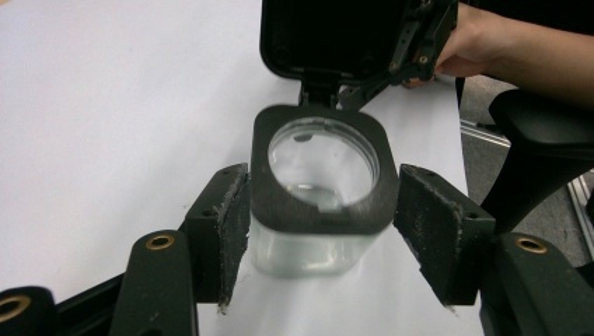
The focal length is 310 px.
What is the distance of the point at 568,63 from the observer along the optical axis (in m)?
0.291

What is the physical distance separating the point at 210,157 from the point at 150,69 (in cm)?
12.8

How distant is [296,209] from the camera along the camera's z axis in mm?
135

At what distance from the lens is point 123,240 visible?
19.9 centimetres

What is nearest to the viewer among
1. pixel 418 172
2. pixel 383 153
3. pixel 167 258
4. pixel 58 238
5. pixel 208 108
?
pixel 167 258

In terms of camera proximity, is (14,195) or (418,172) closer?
(418,172)

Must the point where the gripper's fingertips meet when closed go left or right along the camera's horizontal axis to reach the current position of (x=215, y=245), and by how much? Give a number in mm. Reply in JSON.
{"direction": "left", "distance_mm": 29}

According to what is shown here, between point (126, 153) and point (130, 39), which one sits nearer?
point (126, 153)

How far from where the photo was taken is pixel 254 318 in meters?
0.180

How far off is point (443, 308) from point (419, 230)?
146 mm

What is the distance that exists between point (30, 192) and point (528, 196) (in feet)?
1.794

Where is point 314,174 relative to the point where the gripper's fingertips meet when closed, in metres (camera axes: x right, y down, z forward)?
(0.005, -0.002, 0.137)

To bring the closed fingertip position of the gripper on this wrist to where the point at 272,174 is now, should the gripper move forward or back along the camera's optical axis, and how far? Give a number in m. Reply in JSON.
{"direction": "forward", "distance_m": 0.031}

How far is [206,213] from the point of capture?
0.244 feet

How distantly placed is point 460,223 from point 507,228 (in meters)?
0.509

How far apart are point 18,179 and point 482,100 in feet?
5.418

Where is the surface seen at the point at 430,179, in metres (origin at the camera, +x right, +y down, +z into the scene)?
(0.040, 0.003, 0.090)

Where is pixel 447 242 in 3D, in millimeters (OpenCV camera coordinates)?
(38, 19, 76)

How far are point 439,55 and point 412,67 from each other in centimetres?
2.7

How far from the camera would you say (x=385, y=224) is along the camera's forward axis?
140 mm

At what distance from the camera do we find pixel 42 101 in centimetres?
25.8

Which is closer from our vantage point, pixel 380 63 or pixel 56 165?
pixel 380 63

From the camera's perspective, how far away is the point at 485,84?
1500 millimetres

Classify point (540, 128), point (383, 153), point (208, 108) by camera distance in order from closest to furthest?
1. point (383, 153)
2. point (208, 108)
3. point (540, 128)

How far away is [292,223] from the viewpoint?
0.133m

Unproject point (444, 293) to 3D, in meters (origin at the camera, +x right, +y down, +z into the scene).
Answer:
(0.038, 0.032, 0.077)

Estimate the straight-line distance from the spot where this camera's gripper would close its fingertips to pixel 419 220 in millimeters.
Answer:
37
